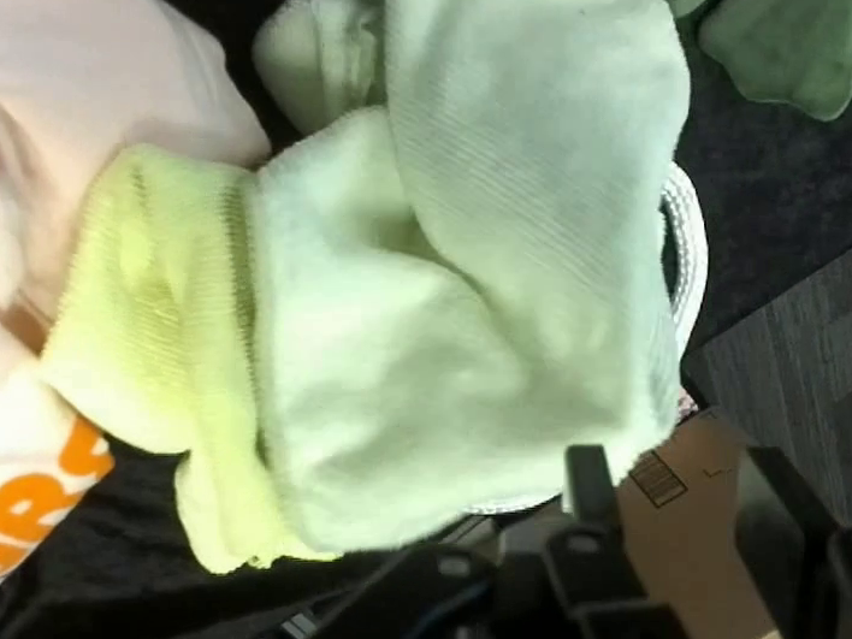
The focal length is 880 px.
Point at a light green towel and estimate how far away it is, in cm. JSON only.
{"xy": [838, 28], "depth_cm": 33.2}
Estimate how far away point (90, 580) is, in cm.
37.7
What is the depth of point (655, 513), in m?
0.905
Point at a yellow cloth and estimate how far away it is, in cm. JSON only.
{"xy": [148, 350], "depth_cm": 24.2}
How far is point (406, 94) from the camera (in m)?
0.224
